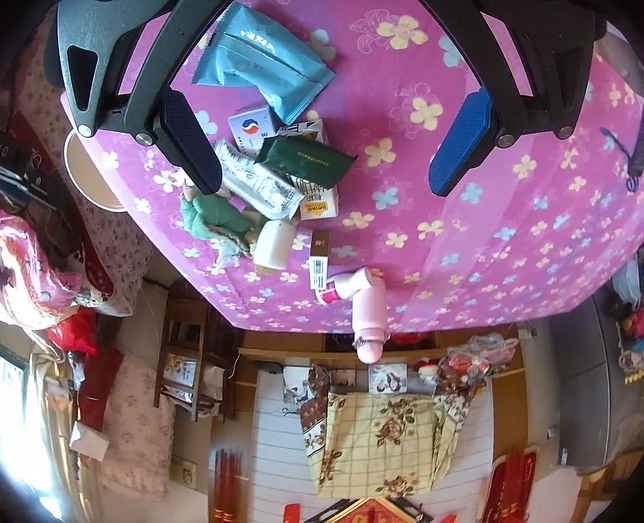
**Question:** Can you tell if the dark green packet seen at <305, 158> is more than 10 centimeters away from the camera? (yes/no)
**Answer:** yes

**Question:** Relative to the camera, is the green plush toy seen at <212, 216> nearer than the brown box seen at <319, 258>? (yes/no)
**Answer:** yes

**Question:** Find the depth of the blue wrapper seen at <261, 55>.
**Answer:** 15.4 centimeters

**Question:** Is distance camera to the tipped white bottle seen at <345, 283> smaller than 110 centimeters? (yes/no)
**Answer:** yes

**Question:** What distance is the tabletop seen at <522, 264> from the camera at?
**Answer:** 42.6 centimeters

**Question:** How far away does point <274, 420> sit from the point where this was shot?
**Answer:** 145.8 centimeters

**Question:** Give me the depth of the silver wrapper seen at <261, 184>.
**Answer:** 26.6 centimeters

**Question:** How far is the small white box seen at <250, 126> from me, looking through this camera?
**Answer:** 22.0 centimeters

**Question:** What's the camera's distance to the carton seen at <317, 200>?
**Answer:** 28.0 centimeters

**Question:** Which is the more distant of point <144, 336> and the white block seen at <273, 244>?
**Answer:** point <144, 336>

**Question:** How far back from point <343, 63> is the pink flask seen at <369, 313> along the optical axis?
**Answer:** 26.5 centimeters

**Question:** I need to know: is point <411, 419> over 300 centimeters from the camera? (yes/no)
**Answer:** no

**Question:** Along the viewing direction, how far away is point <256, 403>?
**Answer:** 153.1 centimeters

